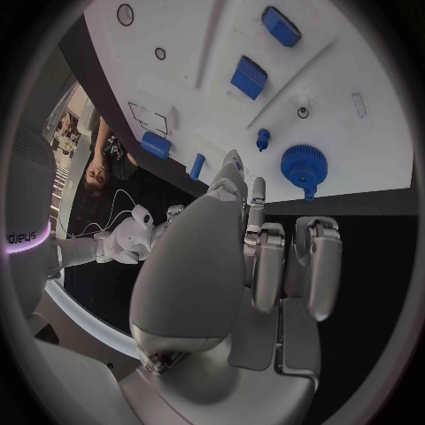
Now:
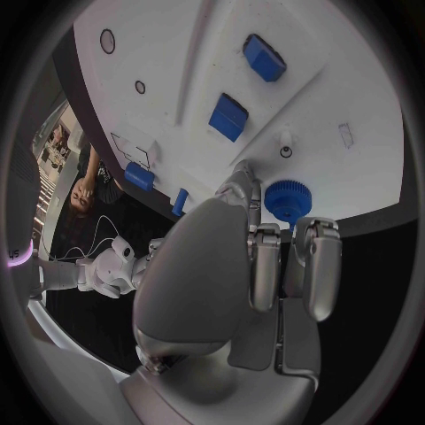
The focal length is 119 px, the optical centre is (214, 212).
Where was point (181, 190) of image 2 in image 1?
[198, 156]
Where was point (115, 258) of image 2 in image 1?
[135, 225]
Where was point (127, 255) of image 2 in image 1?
[146, 221]
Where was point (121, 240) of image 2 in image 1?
[141, 208]
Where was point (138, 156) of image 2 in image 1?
[156, 123]
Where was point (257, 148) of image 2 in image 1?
[275, 110]
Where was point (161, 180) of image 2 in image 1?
[177, 147]
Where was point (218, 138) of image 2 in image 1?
[237, 99]
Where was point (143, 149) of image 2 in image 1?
[162, 114]
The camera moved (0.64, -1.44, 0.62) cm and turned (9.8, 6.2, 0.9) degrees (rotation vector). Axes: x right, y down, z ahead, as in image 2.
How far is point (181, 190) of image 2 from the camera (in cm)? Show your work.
Same point in image 1: (198, 156)
Lens distortion: too large to triangulate
Depth ≈ 19.4 cm
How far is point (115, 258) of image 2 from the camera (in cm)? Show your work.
Same point in image 1: (135, 225)
Lens distortion: too large to triangulate
Depth ≈ 22.5 cm
